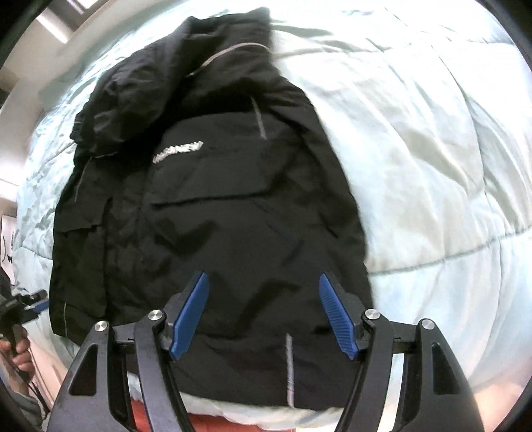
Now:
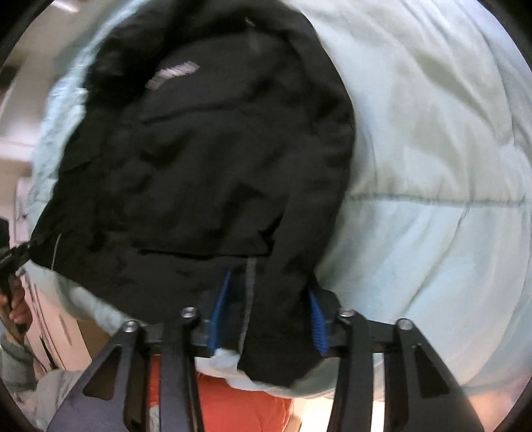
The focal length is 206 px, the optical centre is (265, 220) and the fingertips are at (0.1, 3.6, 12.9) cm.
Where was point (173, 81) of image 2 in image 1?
[181, 159]
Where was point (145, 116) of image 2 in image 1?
[155, 197]
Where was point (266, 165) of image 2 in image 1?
[290, 260]
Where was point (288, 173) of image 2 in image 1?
[308, 268]
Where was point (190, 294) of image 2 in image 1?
[229, 370]
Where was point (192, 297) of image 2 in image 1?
[232, 374]
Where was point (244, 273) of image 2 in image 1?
[284, 348]
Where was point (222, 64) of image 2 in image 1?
[234, 151]
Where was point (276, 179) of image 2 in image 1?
[299, 274]
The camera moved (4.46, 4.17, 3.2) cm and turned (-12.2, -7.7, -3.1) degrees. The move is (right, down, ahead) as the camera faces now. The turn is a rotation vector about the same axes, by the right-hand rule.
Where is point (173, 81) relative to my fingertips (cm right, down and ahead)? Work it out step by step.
Same point in image 1: (181, 159)
Lens distortion: too large to triangulate
Depth by eye ~ 18.3 cm
Right of the camera ~ -11.0 cm
Down from the camera ~ -16.5 cm
From the fingertips = (right, down, depth) - fingertips = (-11.0, -16.5, 18.3) - (0.1, 3.6, 12.9) = (-11.1, -20.1, 5.4) cm
Would the fingertips close on that exact spot? no
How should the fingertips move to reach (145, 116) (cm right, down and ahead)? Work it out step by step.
Same point in image 1: (155, 197)
Lens distortion: too large to triangulate
Depth by eye ~ 18.7 cm
Right of the camera ~ -14.1 cm
Down from the camera ~ -12.2 cm
From the fingertips = (right, down, depth) - fingertips = (-14.1, -12.2, 18.7) - (0.1, 3.6, 12.9) = (-14.2, -15.8, 5.8) cm
Would the fingertips close on that exact spot? no
